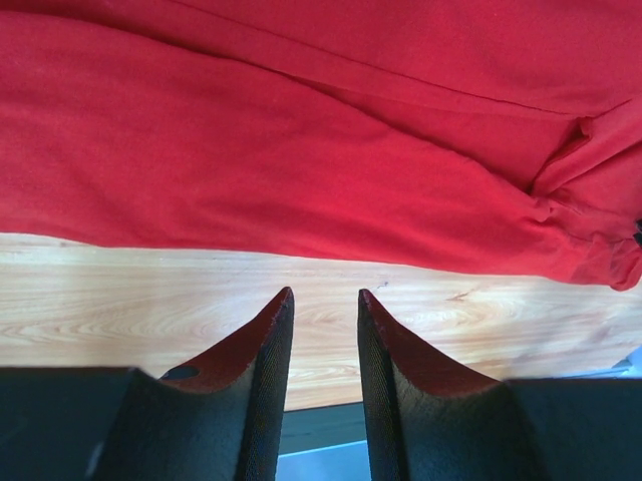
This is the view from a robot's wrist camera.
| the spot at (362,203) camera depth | 10 in. |
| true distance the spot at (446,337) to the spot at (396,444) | 16 in. |
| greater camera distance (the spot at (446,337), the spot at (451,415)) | The spot at (446,337). |
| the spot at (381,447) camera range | 3 in. |
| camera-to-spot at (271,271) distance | 12 in. |
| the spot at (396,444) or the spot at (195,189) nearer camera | The spot at (396,444). |
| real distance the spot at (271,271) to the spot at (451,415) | 10 in. |
